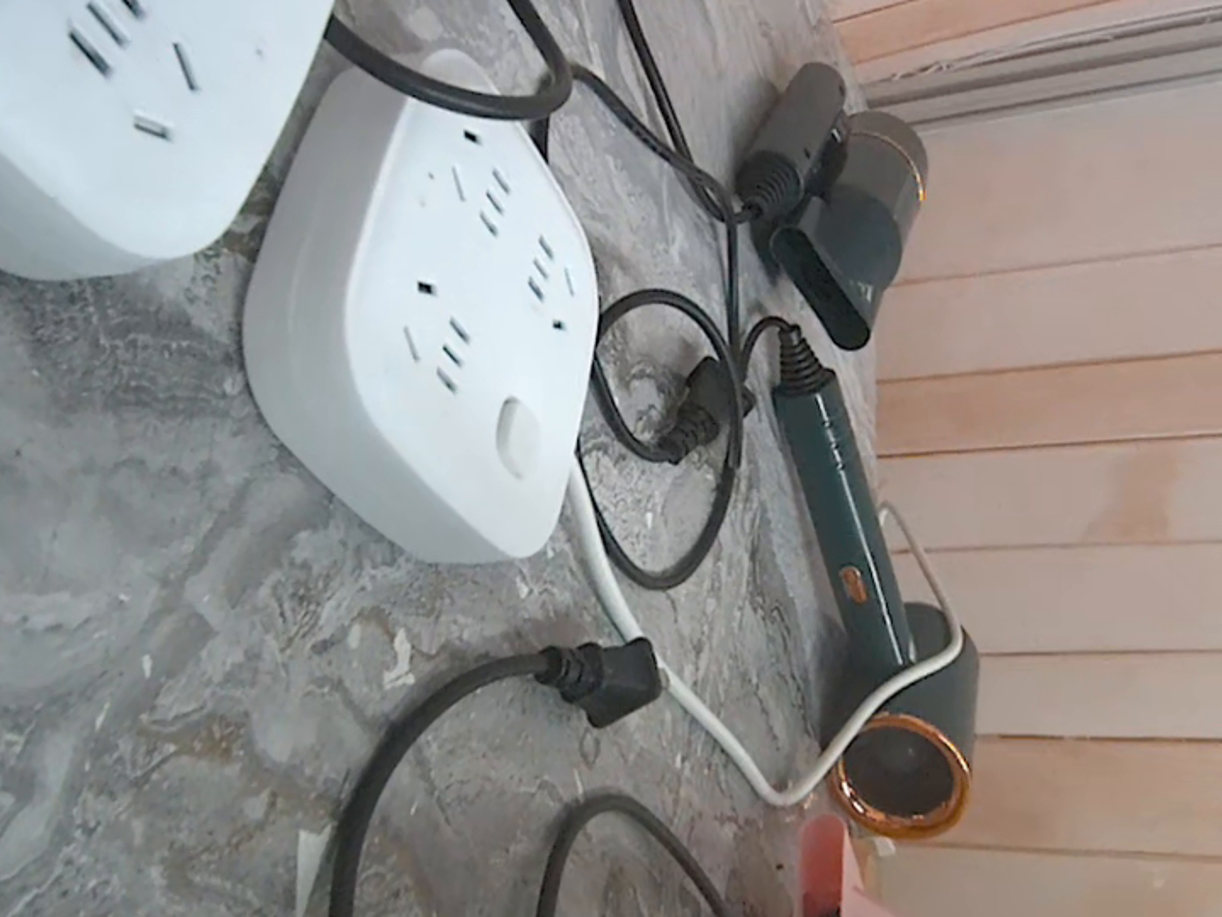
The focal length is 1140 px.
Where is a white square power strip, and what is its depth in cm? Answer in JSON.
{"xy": [421, 294], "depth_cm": 24.0}
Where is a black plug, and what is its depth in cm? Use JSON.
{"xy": [601, 676], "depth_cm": 33.0}
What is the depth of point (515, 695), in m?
0.320
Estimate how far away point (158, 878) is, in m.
0.202
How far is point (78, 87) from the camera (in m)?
0.166
